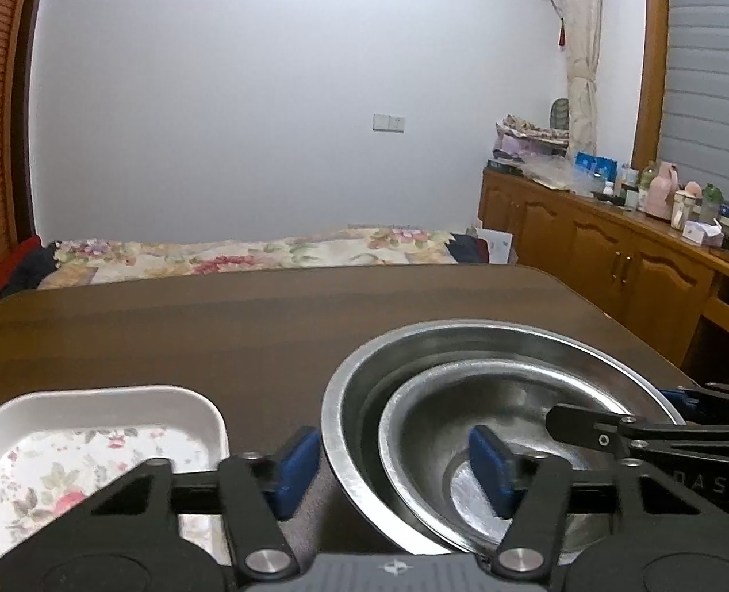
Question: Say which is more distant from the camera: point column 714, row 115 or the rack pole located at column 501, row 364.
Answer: I'd need a view that shows the rack pole, and this one doesn't.

Question: How much distance lies between the smaller steel bowl located at column 441, row 398 and point column 567, row 489, point to point?
Answer: About 0.12 m

Question: Depth estimate for point column 680, row 158, please.
Answer: About 1.47 m

